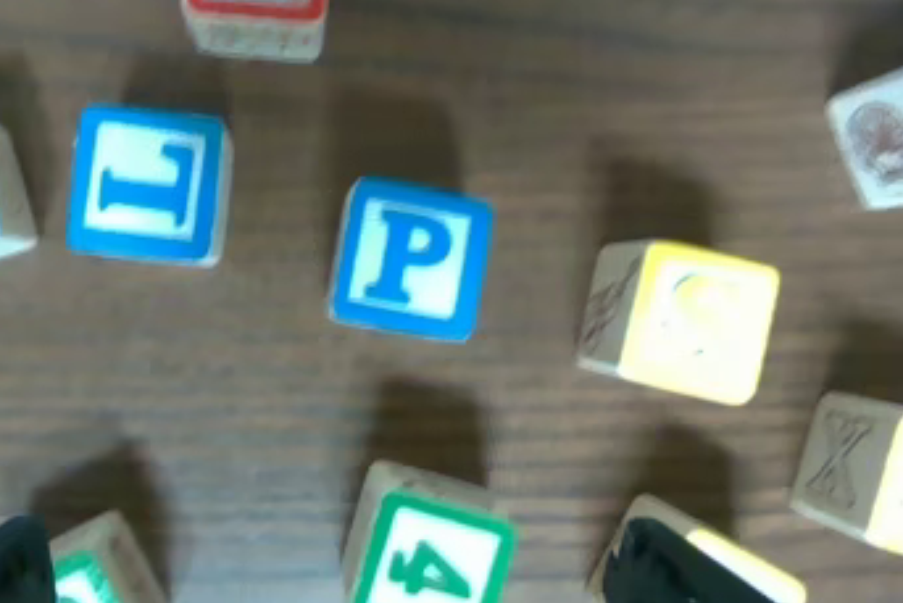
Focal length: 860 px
### Which side of the blue block located at (414, 227), left or right, should a spoon go if it must sit between the blue block located at (414, 227) and the yellow-faced block located at (677, 317) in the picture?
right

### If the picture were gradually cropped from its left side, which of the yellow-faced block located at (677, 317) or the blue block located at (414, 227) would survive longer?
the yellow-faced block

